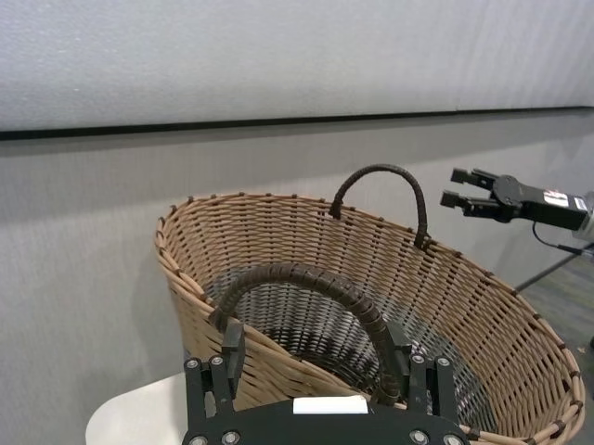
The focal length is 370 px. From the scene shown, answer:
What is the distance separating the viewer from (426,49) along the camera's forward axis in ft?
2.42

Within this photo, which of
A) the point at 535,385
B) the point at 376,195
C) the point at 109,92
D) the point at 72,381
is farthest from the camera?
the point at 376,195

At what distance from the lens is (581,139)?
154.0cm

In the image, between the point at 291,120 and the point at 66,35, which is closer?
the point at 66,35

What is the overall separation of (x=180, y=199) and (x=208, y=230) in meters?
0.13

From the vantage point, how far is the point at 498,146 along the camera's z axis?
1140 millimetres

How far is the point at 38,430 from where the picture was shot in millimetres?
624

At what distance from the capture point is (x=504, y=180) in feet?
1.50

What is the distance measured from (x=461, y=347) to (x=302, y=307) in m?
0.22

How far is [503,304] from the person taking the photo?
40.7cm

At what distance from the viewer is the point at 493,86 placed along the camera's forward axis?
0.93m

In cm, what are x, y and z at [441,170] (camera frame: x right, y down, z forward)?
(41.2, -15.6, 100.7)

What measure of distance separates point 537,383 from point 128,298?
0.58 m

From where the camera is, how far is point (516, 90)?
100.7 centimetres

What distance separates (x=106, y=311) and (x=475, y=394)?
555 mm

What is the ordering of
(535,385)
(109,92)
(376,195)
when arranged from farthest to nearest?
(376,195) → (109,92) → (535,385)

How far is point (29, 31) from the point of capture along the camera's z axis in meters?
0.39

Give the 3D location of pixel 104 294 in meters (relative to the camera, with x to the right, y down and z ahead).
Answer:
(-0.307, 0.111, 0.590)

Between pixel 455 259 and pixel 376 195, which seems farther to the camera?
pixel 376 195

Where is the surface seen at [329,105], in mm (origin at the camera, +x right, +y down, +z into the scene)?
(68, -222, 666)

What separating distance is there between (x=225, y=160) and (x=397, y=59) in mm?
395

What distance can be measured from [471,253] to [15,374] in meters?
1.40

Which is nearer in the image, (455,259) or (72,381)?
(455,259)
